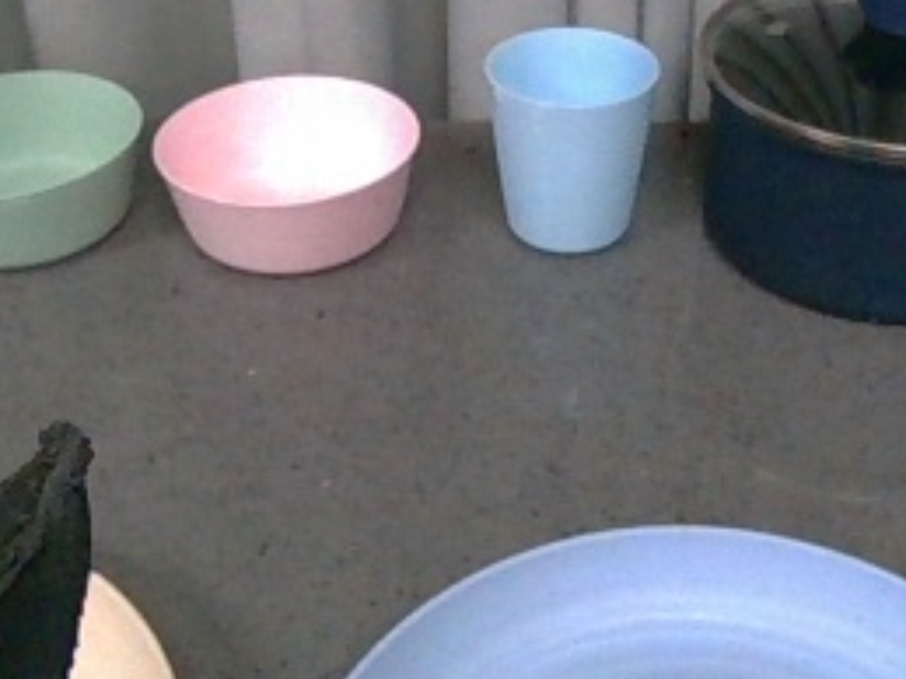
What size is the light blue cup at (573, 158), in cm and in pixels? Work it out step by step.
Actual size ≈ 10.2 cm
Edges: (573, 29), (573, 250)
Apparent size = 250 − 29 = 221 px
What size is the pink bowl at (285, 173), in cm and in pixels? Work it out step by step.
Actual size ≈ 11.1 cm
Edges: (162, 176), (407, 176)
Apparent size = 407 − 162 = 245 px
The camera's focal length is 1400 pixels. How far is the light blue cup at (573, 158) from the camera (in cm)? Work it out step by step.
Depth = focal length × actual size ÷ apparent size = 1400 × 10.2 ÷ 221 = 64.6 cm
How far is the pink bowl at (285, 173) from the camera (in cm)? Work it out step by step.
Depth = focal length × actual size ÷ apparent size = 1400 × 11.1 ÷ 245 = 63.4 cm
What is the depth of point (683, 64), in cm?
70.8
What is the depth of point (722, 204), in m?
0.605
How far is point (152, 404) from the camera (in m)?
0.527
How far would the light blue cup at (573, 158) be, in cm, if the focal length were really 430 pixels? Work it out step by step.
Depth = focal length × actual size ÷ apparent size = 430 × 10.2 ÷ 221 = 19.8 cm
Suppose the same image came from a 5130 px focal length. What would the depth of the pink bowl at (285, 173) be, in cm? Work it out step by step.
Depth = focal length × actual size ÷ apparent size = 5130 × 11.1 ÷ 245 = 232.4 cm
